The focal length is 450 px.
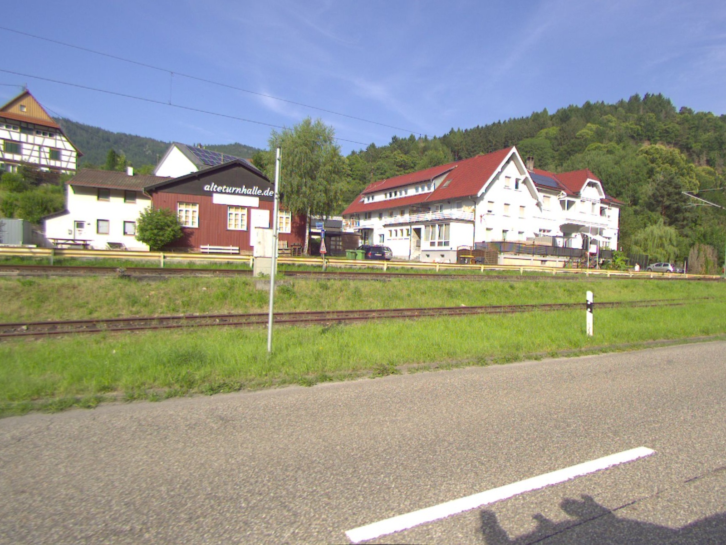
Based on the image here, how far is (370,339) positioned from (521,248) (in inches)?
1457

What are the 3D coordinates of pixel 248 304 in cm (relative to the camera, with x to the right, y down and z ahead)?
(-335, 89, 1333)

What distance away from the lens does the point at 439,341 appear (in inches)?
326

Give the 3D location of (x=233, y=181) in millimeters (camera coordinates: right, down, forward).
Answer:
(-10873, -7358, 38379)

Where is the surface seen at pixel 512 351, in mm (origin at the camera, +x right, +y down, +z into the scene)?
(2789, 1417, 8215)

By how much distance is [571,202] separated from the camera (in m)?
50.2

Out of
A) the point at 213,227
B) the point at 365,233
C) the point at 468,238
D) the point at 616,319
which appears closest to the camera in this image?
the point at 616,319

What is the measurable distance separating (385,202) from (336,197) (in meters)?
18.9

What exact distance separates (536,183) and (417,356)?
1757 inches

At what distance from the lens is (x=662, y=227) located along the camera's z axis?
2979 inches

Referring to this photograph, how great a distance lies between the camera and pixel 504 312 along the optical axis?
13323 millimetres

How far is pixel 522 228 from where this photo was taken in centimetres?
4710

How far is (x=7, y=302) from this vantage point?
10787 mm

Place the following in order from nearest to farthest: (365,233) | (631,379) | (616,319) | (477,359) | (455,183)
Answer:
(631,379)
(477,359)
(616,319)
(455,183)
(365,233)

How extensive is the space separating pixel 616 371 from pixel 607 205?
5724 cm

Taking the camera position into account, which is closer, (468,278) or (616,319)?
(616,319)

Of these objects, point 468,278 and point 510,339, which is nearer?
point 510,339

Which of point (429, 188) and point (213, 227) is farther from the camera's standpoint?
point (429, 188)

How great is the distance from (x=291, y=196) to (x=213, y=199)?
7.63m

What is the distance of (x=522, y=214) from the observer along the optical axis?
47.1 m

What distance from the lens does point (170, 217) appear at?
35677 mm

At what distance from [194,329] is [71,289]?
15.5 ft

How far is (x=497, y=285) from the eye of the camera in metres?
20.2
